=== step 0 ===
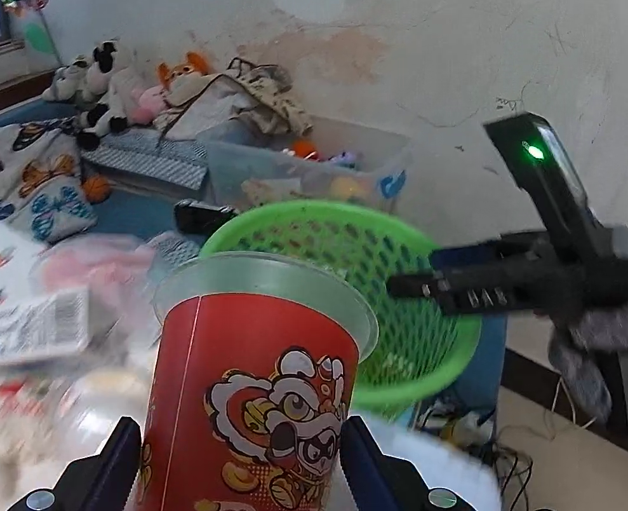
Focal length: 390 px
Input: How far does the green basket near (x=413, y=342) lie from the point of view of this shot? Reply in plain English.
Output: Around 17.3 inches.
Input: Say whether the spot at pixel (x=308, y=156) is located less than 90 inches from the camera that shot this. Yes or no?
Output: yes
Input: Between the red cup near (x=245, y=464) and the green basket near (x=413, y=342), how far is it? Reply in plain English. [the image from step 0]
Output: I get 15.1 inches.
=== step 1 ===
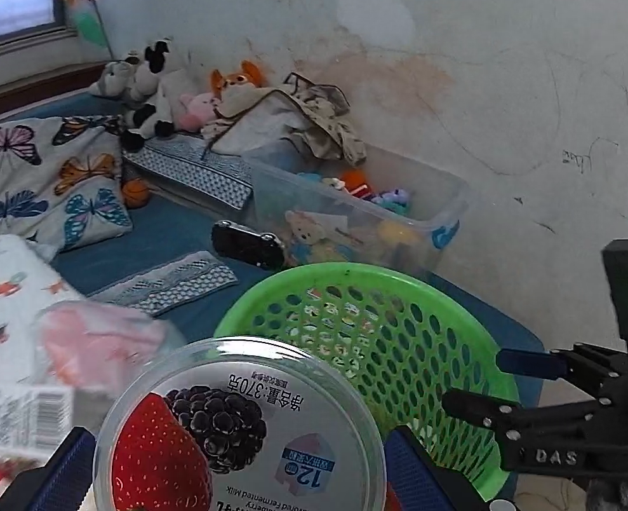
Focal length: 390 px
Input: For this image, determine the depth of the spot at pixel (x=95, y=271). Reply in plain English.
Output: The depth is 33.0 inches.
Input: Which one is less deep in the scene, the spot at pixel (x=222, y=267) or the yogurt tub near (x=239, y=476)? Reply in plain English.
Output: Closer: the yogurt tub near (x=239, y=476)
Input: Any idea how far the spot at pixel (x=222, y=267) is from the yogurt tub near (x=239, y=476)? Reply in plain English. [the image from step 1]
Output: About 31.4 inches apart.
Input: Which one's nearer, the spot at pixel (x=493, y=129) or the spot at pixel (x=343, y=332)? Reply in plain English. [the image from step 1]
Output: I'd say the spot at pixel (x=343, y=332).
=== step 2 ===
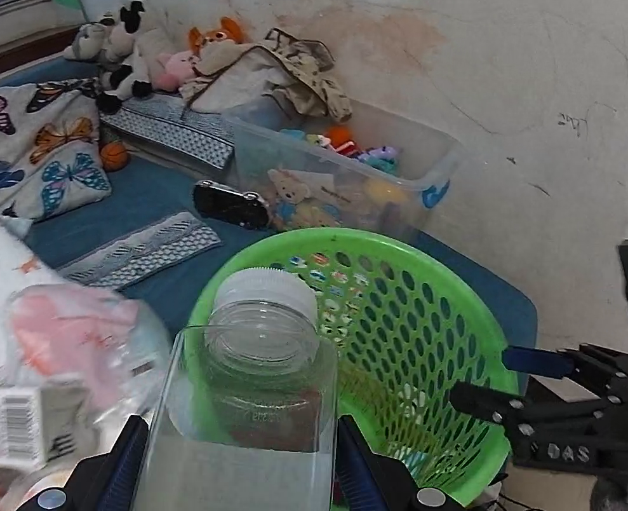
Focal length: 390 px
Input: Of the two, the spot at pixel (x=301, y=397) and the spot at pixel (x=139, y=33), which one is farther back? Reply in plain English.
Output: The spot at pixel (x=139, y=33) lies farther out.
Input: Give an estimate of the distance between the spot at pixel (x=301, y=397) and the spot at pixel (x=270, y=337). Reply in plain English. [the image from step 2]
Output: Close to 0.9 inches.
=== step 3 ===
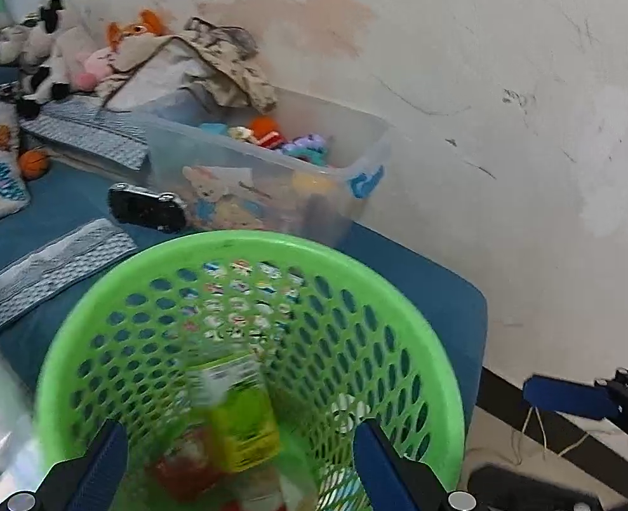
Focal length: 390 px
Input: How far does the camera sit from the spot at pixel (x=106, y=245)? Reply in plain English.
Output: 27.4 inches.
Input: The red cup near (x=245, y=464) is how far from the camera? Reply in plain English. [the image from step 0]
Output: The red cup near (x=245, y=464) sits about 3.3 inches away.
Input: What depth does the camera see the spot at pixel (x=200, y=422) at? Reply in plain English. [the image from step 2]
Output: Estimated at 3.9 inches.
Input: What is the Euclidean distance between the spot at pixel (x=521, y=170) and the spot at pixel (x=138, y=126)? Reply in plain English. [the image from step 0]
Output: I'd say 46.2 inches.
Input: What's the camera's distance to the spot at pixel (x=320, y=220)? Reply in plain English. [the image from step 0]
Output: Its depth is about 18.2 inches.
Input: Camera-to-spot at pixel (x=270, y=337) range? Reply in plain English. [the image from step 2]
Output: I'd estimate 5.0 inches.
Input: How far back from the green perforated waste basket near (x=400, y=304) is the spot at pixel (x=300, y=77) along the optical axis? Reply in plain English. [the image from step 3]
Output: 20.0 inches, approximately.
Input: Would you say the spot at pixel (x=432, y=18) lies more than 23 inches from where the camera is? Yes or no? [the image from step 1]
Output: yes
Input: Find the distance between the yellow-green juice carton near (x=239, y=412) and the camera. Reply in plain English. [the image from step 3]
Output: About 11.4 inches.
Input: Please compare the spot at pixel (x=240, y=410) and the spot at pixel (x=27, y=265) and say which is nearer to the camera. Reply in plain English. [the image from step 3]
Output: Should be the spot at pixel (x=240, y=410).
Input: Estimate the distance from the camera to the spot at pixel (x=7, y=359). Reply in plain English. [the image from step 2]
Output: 8.5 inches.
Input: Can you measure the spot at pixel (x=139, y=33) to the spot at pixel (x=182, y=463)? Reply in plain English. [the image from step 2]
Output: About 48.8 inches apart.
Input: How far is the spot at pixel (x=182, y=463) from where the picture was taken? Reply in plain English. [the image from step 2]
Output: Roughly 3.5 inches.
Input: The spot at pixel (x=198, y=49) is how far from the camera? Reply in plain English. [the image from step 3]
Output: Around 28.4 inches.
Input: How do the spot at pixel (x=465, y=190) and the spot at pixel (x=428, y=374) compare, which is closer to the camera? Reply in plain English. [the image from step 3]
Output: Pretty sure it's the spot at pixel (x=428, y=374).
